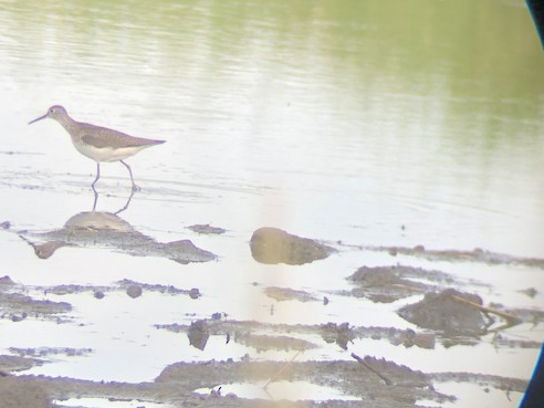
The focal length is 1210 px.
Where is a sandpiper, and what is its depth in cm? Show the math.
Position in the image: (97, 142)
Edges: (35, 116), (131, 156)
Size in the image = √((131 - 35)² + (156 - 116)²) = 104 px
Real size ≈ 15.5 cm
Depth = focal length · real size / size in the image = 1210 · 15.5 / 104 = 180.3 cm
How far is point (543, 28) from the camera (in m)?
1.92
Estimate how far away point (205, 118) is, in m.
1.84
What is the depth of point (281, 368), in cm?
185.8
